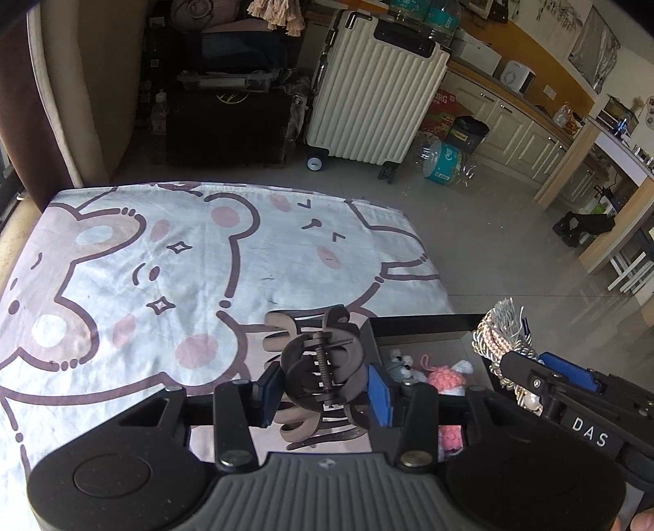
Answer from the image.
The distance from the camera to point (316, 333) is 151mm.
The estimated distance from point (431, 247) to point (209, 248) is 657mm.
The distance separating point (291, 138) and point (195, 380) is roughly 757mm.
